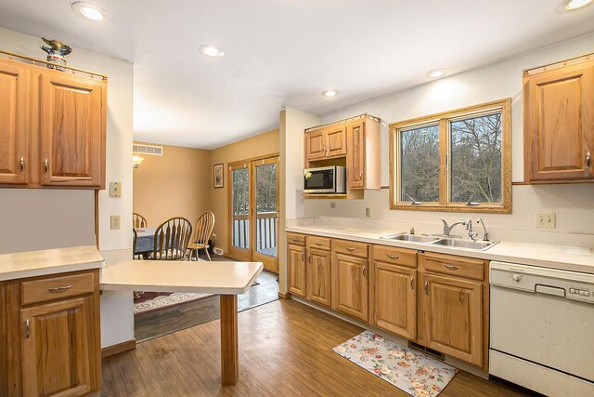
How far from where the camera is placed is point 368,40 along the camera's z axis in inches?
83.7

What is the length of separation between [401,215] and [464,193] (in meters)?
0.64

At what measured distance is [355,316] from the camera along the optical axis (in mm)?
2779

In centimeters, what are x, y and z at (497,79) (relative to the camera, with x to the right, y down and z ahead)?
(173, -103, 244)

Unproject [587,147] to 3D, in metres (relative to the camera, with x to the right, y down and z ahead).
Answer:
(1.89, -0.33, 1.84)

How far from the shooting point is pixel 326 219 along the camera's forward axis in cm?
385

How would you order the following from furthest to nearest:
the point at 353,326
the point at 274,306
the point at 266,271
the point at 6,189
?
the point at 266,271 → the point at 274,306 → the point at 353,326 → the point at 6,189

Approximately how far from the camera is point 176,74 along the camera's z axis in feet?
8.95

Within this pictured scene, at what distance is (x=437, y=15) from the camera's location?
1.83 metres

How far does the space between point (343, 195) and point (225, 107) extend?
6.37ft

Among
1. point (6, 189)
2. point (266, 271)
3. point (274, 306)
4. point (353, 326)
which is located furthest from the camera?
point (266, 271)

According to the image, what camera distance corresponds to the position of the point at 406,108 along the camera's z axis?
3043 mm

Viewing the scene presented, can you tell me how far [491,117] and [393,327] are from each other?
2.06 meters

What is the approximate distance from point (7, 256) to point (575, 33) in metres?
4.24

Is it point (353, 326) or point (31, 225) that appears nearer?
point (31, 225)

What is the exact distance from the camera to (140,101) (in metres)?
3.48

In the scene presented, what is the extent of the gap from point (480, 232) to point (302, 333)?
1883 millimetres

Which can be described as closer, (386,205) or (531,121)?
(531,121)

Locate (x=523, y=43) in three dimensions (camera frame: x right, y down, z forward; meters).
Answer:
(1.73, -1.18, 2.15)

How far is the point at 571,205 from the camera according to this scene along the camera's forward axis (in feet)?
6.89

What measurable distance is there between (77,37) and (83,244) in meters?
1.54

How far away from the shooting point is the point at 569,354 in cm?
166

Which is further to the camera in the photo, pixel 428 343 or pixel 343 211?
pixel 343 211
